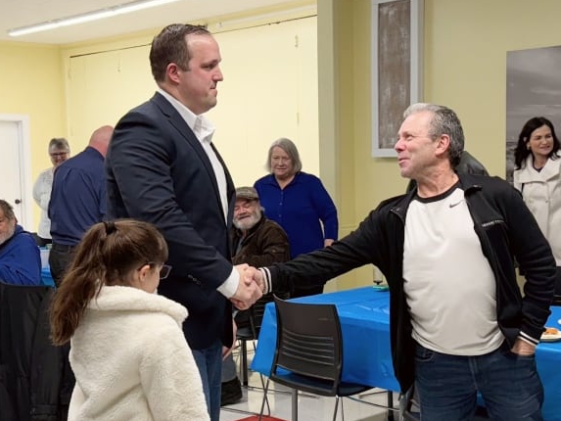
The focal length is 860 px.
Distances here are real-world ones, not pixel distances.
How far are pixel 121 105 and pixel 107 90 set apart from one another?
368mm

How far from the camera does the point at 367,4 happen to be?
6.47 metres

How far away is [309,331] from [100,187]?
193 cm

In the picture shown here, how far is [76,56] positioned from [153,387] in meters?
10.2

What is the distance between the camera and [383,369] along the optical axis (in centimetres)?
387

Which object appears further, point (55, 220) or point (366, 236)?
point (55, 220)

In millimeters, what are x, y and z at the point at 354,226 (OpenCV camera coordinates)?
(579, 126, 6725)

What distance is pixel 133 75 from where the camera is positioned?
10547 mm

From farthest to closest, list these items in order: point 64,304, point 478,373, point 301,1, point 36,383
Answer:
point 301,1 → point 36,383 → point 478,373 → point 64,304

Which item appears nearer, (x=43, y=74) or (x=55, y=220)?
(x=55, y=220)

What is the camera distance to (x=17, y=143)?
11.4 metres

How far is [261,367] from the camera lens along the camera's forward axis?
14.3 ft

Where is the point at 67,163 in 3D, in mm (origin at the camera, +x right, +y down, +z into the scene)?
(-1318, -287, 5331)

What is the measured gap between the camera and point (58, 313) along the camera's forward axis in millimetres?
1936

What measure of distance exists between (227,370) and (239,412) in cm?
28

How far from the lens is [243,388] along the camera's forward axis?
218 inches

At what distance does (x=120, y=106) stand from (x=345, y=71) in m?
4.92

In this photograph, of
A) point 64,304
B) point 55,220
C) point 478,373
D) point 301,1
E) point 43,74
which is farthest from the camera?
point 43,74

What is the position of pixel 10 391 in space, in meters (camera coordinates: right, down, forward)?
(-1.42, 0.95, 4.54)

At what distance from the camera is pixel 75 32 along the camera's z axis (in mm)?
10466

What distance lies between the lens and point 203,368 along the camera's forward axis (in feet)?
7.31

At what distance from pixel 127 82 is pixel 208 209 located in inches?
344

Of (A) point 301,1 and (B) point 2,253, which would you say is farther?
(A) point 301,1
